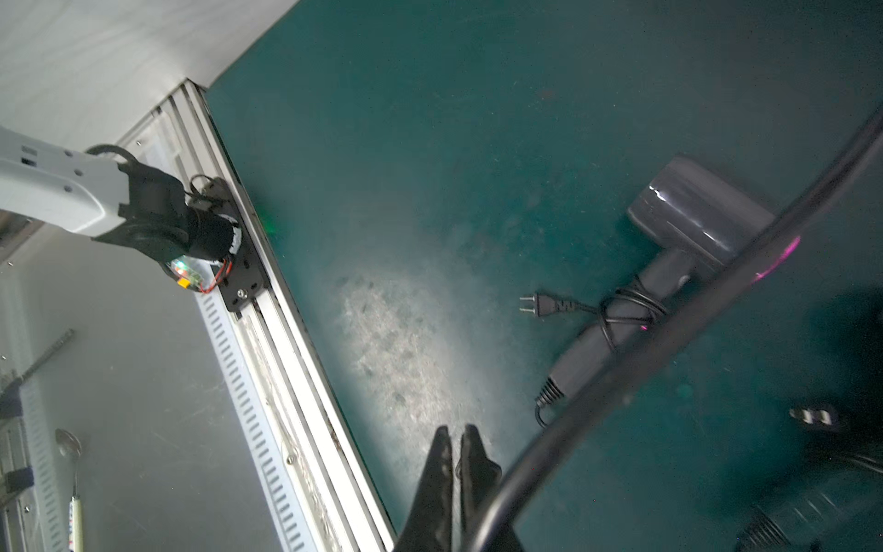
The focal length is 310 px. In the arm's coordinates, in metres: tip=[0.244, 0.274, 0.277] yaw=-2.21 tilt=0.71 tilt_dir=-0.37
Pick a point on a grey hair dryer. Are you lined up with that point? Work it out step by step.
Grey hair dryer: at (691, 211)
Spot straight below the gripper: (506, 371)
Offset right in the image ≈ 0.170 m
Offset up in the image ≈ 0.136 m
Image right, in the arm's axes = (cos(yaw), sin(yaw)) = (cos(-2.21), sin(-2.21)) = (-0.597, -0.803)
Image up, in the arm's axes = (-sin(yaw), cos(yaw)) = (0.803, -0.597)
Move = offset right * image right + offset up * image up = 0.170 * (-0.597, -0.803) + 0.136 * (0.803, -0.597) = (0.008, -0.218) m
Target = tip + move = (0.244, 0.274) + (0.008, -0.218) = (0.252, 0.056) m
Length of the move = sqrt(0.008^2 + (-0.218)^2) = 0.218 m
Lined up (within 0.02 m)? 0.218 >= 0.02, so no
